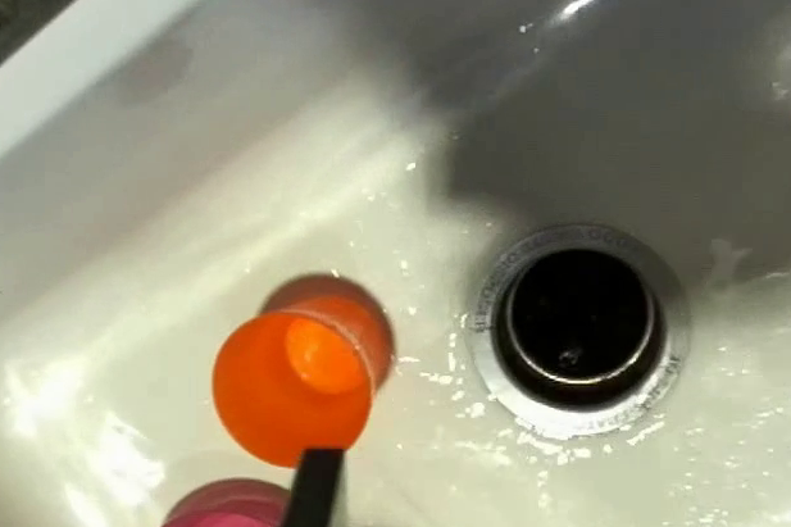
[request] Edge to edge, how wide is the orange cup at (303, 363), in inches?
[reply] 2.8
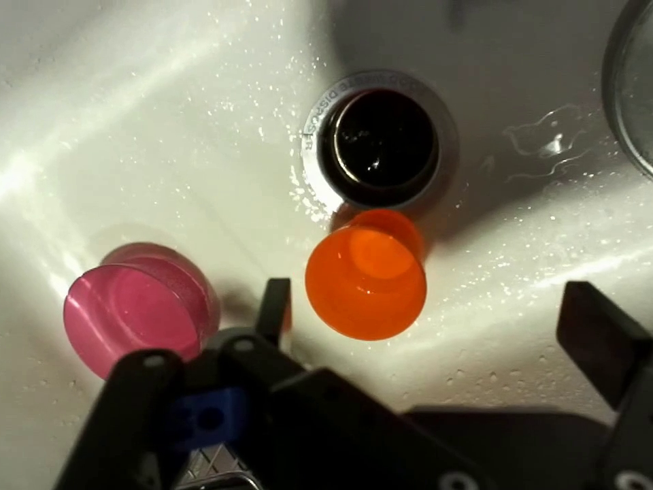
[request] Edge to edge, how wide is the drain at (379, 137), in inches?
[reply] 4.3
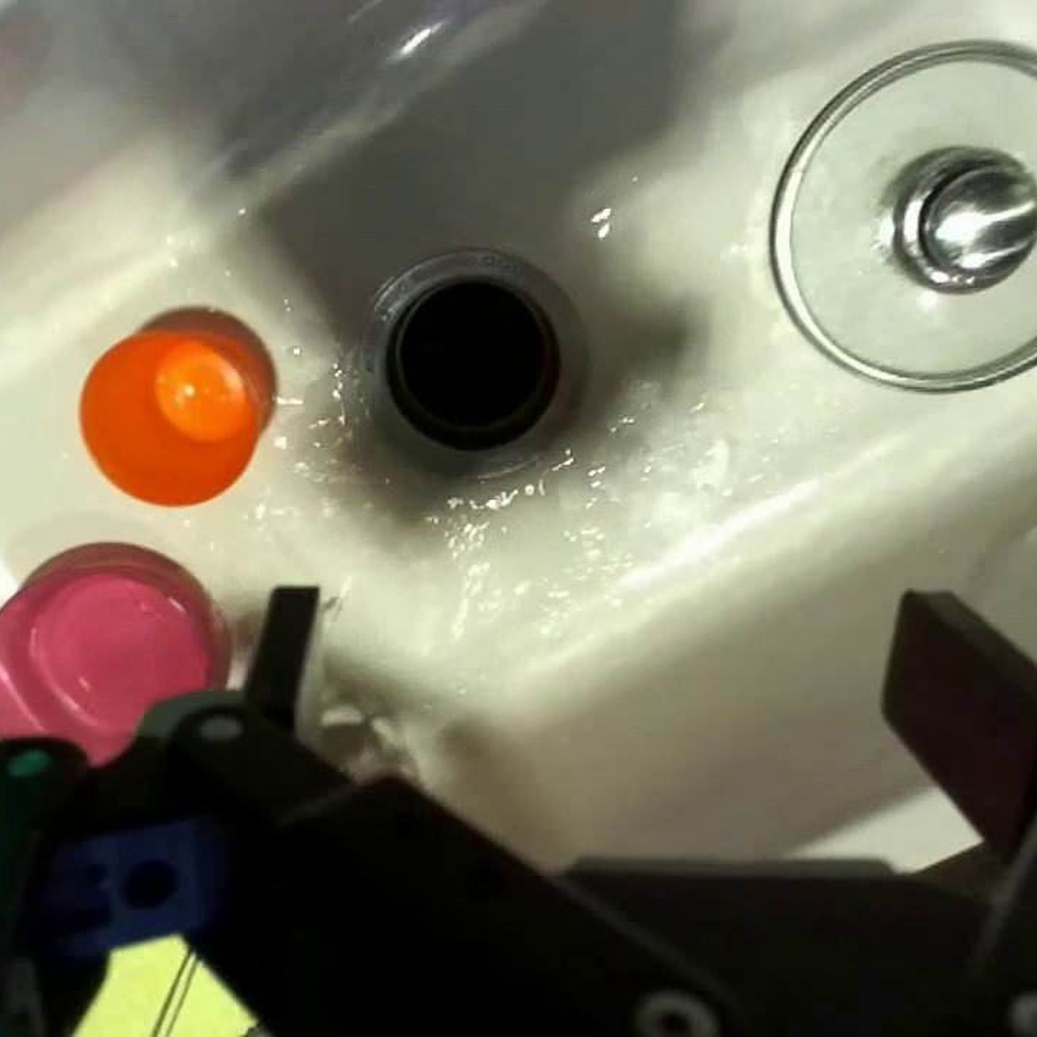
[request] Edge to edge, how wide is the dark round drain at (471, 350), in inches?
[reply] 3.4
